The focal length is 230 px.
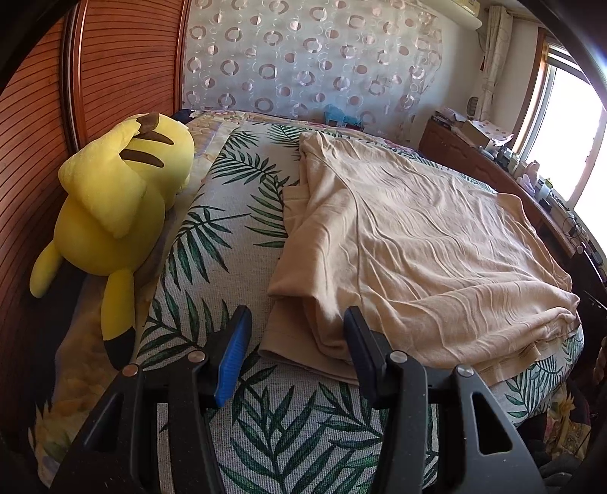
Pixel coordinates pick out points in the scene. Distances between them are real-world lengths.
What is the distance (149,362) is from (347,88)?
2.21 meters

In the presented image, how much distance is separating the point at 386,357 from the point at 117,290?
401 mm

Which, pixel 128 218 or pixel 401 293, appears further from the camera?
pixel 128 218

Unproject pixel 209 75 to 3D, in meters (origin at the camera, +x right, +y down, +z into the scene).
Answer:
(-0.727, -1.506, 1.424)

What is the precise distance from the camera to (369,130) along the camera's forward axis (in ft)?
6.20

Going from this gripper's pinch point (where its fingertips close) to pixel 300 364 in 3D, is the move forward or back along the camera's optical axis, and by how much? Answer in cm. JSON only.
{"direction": "back", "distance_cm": 2.1}

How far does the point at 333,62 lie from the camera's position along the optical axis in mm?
1439

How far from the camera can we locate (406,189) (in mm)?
261

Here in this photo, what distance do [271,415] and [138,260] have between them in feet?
1.26

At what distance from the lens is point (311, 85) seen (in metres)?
1.59

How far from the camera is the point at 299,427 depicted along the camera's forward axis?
3.53 inches

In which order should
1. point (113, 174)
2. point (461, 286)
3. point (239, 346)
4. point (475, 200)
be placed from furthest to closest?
point (475, 200) > point (113, 174) > point (461, 286) > point (239, 346)

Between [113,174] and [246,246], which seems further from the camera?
[113,174]

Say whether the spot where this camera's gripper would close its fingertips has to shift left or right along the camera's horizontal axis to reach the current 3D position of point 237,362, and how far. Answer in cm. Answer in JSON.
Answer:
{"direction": "left", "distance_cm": 2.5}

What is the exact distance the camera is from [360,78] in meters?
1.55

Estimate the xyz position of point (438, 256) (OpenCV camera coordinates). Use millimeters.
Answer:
(125, 0, 181)

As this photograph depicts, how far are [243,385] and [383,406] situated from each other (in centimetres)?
6.8

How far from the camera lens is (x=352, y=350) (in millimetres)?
94

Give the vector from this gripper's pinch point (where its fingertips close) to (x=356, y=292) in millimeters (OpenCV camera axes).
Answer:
(36, -13, 7)

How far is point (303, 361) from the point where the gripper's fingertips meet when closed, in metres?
0.03

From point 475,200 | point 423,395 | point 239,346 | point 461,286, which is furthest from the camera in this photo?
point 475,200

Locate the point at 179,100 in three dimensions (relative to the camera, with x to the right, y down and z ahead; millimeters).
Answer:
(-587, -775, 868)

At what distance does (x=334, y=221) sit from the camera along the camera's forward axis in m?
0.16

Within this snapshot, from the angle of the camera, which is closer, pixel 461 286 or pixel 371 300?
pixel 371 300

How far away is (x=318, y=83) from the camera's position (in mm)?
1588

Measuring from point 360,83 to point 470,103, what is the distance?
4.049 ft
